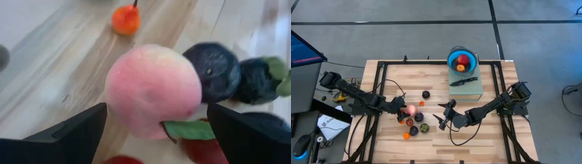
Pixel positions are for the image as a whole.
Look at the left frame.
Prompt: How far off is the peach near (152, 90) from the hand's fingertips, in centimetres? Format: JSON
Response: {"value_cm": 2.5}

